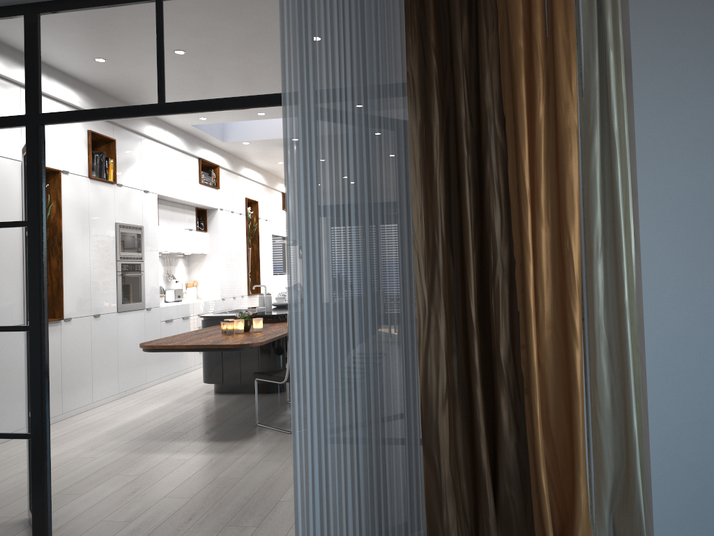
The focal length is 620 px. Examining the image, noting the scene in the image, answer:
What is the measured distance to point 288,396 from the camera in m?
6.32

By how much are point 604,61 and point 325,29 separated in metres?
1.10

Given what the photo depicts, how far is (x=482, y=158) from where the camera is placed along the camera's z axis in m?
2.34

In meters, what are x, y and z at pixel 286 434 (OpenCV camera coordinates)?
(-0.58, 1.51, 5.10)

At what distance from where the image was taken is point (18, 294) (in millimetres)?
3040

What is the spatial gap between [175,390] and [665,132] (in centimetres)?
625

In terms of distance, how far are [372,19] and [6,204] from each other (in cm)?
201

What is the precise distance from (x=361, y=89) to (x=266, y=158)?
28.1 feet

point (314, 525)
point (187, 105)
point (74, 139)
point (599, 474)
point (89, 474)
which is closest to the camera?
point (599, 474)

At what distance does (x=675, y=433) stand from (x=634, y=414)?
26 centimetres

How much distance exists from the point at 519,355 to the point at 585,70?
1102 millimetres

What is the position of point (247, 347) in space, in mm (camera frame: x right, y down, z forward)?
(-861, 758, 4879)

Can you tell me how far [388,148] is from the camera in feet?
8.18

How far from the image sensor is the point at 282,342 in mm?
6754

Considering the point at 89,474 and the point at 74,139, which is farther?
the point at 74,139

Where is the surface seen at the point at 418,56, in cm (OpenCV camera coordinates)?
(23, -75, 237)

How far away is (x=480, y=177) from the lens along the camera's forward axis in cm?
236

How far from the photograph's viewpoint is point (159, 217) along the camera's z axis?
8.35m

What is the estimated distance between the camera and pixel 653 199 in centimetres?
234

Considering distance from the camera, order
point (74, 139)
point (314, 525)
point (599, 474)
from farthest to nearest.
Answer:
1. point (74, 139)
2. point (314, 525)
3. point (599, 474)

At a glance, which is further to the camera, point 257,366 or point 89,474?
point 257,366

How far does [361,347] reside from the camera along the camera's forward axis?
8.17 feet

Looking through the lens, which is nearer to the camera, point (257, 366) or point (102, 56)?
point (102, 56)
